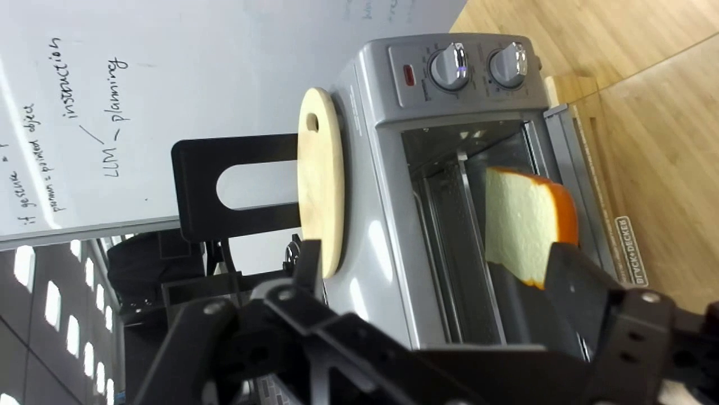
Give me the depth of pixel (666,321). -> ~102 mm
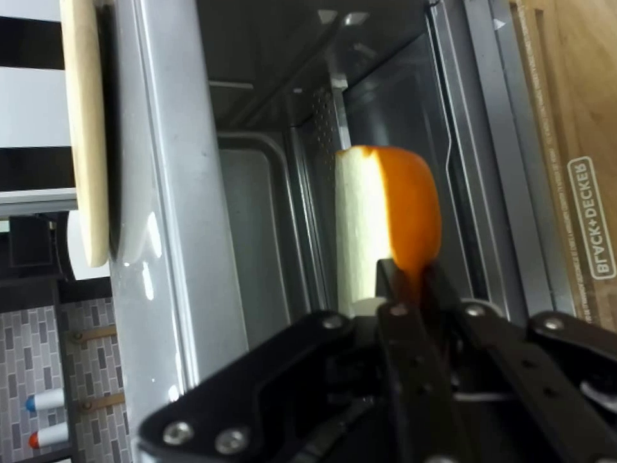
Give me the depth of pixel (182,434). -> ~85 mm
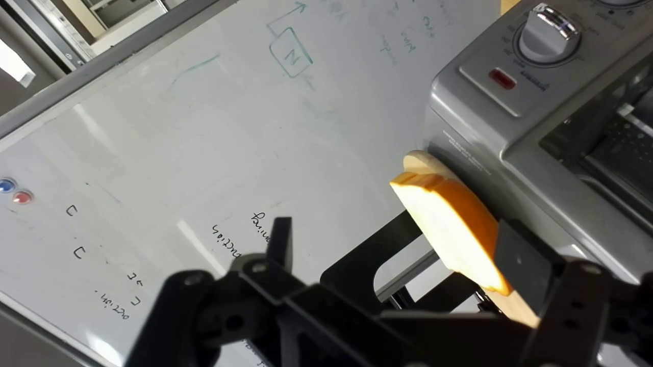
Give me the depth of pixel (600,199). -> ~225 mm
